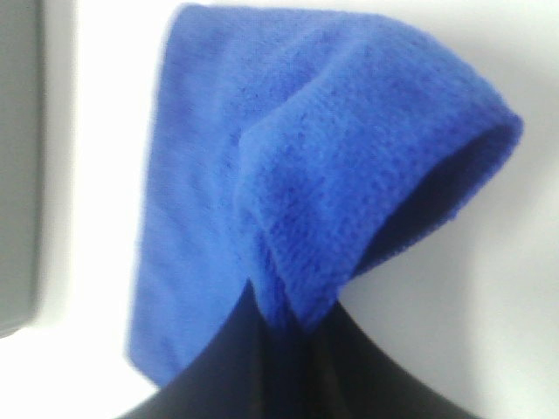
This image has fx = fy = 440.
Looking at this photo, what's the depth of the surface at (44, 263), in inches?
13.5 inches.

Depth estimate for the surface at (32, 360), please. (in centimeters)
36.5 centimeters.

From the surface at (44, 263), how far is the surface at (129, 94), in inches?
6.2 inches.

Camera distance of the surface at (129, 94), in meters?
0.283 meters.

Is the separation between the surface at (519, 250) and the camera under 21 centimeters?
Yep.

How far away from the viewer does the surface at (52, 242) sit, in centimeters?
33.7 centimeters.

